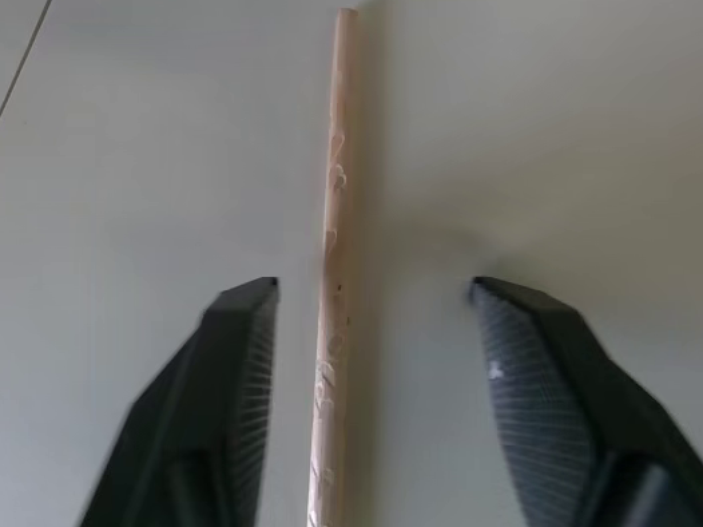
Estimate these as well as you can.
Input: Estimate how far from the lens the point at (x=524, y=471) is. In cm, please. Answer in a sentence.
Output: The z-distance from the camera to the point at (x=524, y=471) is 8.6 cm.
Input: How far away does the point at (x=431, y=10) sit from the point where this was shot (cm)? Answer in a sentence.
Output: The range from the camera to the point at (x=431, y=10) is 10.3 cm.
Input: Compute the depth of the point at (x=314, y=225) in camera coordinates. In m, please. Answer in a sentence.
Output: Looking through the camera, the point at (x=314, y=225) is about 0.105 m away.
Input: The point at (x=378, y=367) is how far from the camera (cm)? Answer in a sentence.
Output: The distance between the lens and the point at (x=378, y=367) is 10.2 cm.
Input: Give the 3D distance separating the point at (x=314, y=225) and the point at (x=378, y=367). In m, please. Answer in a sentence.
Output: distance from the point at (x=314, y=225) to the point at (x=378, y=367) is roughly 0.030 m
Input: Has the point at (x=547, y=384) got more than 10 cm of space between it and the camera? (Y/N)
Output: N
